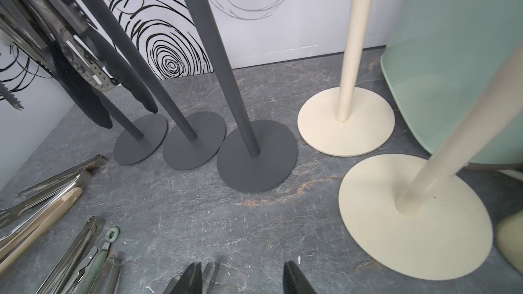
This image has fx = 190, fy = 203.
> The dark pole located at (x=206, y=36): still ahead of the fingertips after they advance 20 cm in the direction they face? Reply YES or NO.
NO
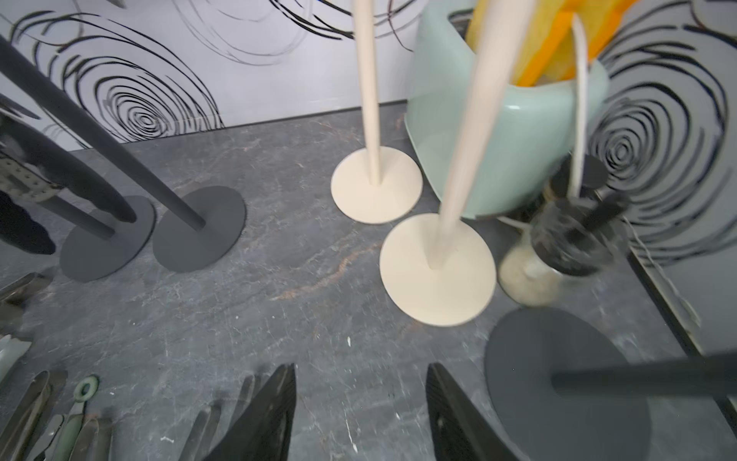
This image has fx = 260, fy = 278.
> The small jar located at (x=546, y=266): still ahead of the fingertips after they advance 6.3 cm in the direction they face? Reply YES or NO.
YES
